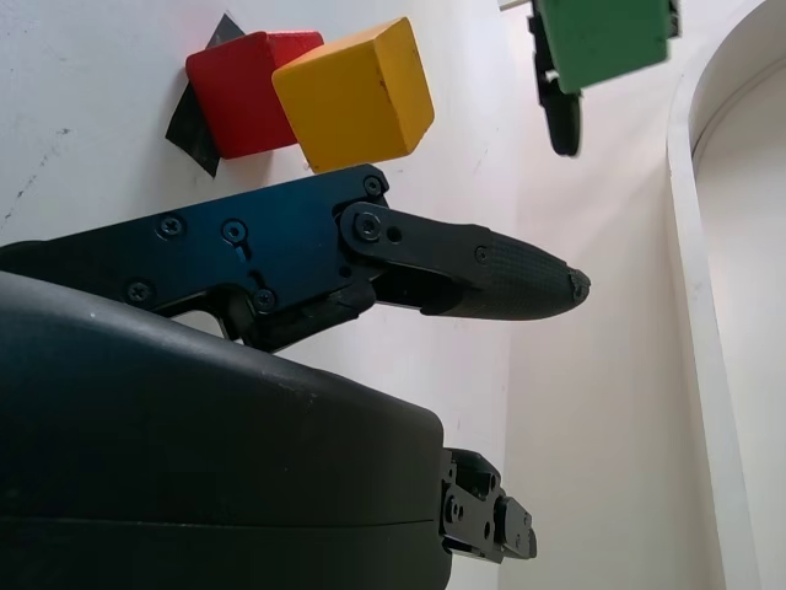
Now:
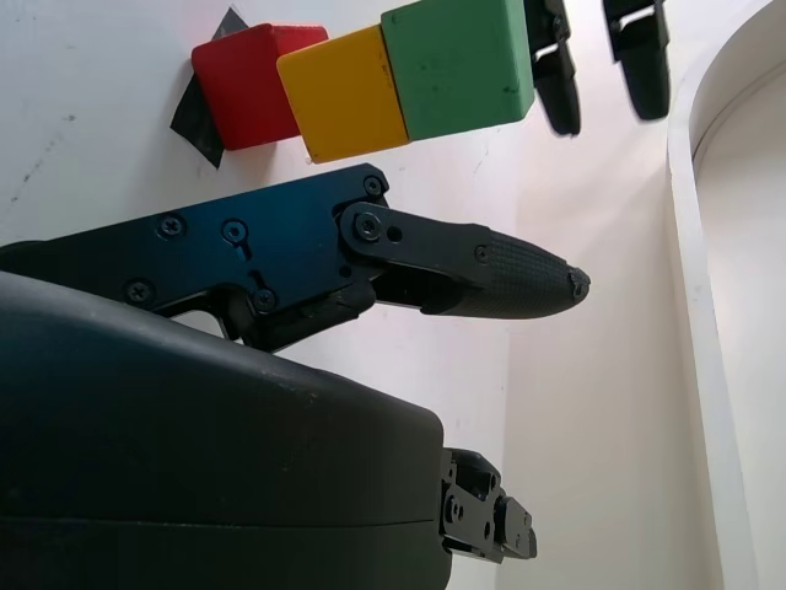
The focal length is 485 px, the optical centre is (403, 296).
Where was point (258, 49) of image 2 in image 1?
[253, 58]
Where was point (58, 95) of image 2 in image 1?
[52, 108]
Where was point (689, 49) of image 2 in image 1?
[689, 45]
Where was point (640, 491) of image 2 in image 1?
[641, 488]
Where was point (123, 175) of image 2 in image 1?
[119, 186]
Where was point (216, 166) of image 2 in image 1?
[212, 175]
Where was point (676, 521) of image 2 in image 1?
[676, 519]
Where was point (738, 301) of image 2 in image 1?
[739, 298]
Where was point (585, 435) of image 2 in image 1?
[585, 433]
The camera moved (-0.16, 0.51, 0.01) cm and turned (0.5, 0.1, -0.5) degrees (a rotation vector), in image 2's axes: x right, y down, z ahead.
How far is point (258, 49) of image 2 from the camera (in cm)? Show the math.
Match in image 1: (253, 58)
Lens distortion: small
Corrected for the turn = (253, 58) rotated by (-0.5, -0.1, 0.5) degrees = (255, 62)
Shift in y = 62 - 49 = 13 px
Pixels from centre = 62 - 296 = -234 px
Depth = (focal length * move down - pixels from centre * move ahead) / shift = (485 * 0.51 - (-234) * 0.01) / 13 = (247.35 - (-2.34)) / 13 = 249.69 / 13 = 19.2 cm
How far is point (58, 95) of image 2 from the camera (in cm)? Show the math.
Match in image 1: (52, 108)
Lens distortion: small
Corrected for the turn = (52, 108) rotated by (-0.5, -0.1, 0.5) degrees = (54, 110)
Shift in y = 110 - 95 = 15 px
Pixels from centre = 110 - 296 = -186 px
Depth = (focal length * move down - pixels from centre * move ahead) / shift = (485 * 0.51 - (-186) * 0.01) / 15 = (247.35 - (-1.86)) / 15 = 249.21 / 15 = 16.6 cm
